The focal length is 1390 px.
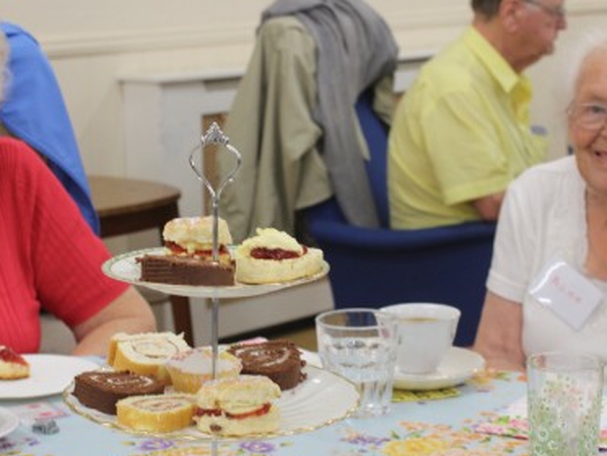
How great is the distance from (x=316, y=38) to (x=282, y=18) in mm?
118

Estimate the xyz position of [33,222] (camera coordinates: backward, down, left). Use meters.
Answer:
(-2.48, -0.01, 0.48)

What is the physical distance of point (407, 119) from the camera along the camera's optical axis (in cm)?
399

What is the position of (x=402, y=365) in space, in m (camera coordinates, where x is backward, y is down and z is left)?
(-1.94, 0.19, -0.14)

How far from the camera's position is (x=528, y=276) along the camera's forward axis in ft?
8.13

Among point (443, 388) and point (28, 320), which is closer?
point (443, 388)

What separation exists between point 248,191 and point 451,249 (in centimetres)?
71

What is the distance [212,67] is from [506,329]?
2.72 meters

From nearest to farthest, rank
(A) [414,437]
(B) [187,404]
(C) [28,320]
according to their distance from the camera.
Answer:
(B) [187,404] < (A) [414,437] < (C) [28,320]

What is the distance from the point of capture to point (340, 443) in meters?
1.72

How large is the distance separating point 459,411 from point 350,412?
0.50 meters

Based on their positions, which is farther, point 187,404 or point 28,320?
point 28,320

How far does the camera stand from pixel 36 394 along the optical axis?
74.6 inches

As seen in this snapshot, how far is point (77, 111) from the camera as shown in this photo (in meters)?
4.62

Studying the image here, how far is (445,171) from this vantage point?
389 cm

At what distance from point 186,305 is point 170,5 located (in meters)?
1.26

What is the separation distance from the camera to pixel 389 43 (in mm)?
4325

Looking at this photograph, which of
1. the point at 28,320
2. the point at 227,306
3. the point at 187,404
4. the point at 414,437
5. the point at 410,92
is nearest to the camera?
the point at 187,404

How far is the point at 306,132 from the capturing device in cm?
399

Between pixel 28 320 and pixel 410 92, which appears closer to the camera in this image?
pixel 28 320

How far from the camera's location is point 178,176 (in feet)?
15.5

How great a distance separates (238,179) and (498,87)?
82 cm

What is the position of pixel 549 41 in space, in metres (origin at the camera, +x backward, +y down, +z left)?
(-4.34, -0.58, -0.77)
